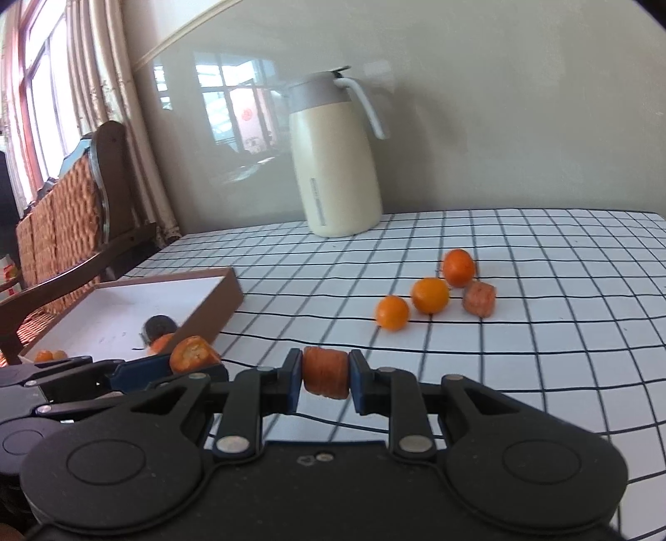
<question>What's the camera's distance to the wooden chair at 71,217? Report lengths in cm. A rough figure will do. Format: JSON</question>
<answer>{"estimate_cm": 74}</answer>
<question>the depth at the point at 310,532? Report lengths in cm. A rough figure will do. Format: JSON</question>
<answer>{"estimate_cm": 4}</answer>
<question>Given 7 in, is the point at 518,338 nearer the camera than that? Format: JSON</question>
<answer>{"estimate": false}</answer>
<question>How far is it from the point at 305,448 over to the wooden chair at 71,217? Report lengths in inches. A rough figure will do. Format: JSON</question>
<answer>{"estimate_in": 43}</answer>
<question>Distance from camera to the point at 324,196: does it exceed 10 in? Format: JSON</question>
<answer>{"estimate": true}</answer>
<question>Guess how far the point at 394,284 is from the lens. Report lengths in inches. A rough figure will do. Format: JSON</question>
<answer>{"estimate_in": 14}</answer>
